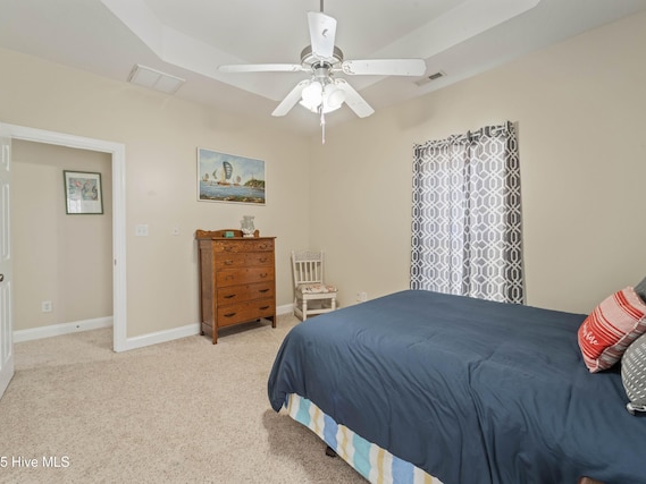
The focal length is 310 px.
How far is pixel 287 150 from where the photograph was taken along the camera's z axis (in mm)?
4554

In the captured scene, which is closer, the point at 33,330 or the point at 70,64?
the point at 70,64

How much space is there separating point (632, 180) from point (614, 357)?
64.8 inches

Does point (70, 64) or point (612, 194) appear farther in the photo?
point (70, 64)

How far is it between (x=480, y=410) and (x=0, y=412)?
296cm

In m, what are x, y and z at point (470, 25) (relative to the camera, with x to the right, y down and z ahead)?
(1.13, -1.66, 2.35)

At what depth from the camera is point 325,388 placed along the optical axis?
5.22 ft

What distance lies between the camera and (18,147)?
348 cm

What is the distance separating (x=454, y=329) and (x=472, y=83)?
245 cm

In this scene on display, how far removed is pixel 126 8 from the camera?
2.30 metres

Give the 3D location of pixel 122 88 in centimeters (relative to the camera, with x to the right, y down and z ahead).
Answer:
(-200, -153, 313)

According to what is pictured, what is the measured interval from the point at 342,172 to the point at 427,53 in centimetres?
187

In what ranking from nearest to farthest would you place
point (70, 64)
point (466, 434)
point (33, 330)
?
1. point (466, 434)
2. point (70, 64)
3. point (33, 330)

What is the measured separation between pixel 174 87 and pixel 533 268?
12.5 feet

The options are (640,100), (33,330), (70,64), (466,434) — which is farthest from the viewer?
(33,330)

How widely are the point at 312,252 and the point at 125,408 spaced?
2.89m

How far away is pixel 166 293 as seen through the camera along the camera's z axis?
348cm

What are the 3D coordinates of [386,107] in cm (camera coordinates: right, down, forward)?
(76, -161, 367)

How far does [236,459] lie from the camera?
169cm

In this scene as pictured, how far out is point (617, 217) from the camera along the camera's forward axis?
85.4 inches

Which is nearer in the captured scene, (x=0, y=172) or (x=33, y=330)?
(x=0, y=172)

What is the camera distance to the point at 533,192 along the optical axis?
8.44 feet

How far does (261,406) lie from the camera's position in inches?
86.0
